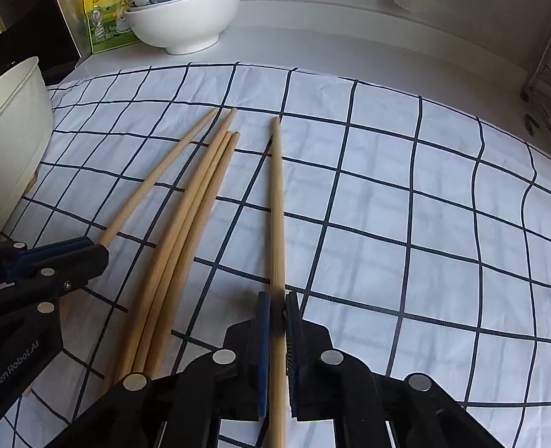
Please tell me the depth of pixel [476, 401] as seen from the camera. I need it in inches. Around 3.6 in.
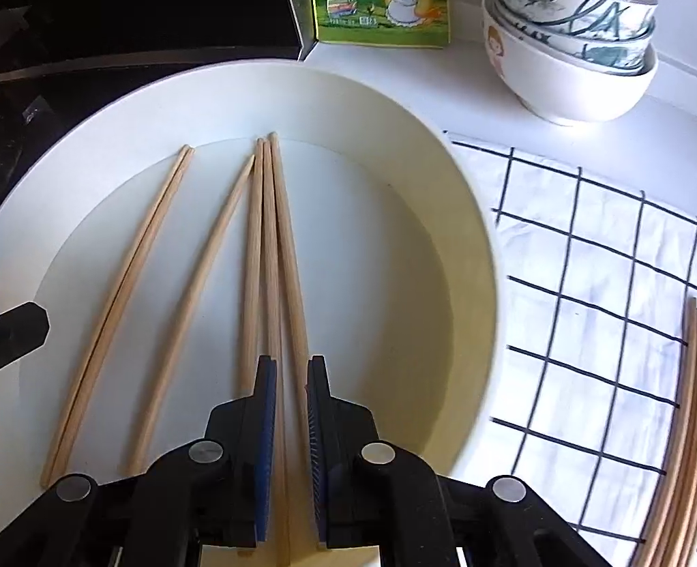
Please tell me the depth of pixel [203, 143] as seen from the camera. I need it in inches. Around 10.3 in.
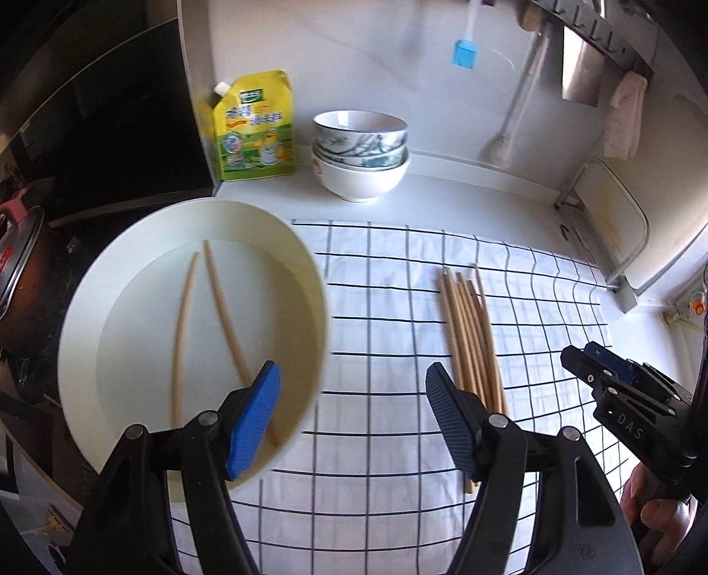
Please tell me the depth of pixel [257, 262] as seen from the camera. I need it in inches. Around 10.8 in.
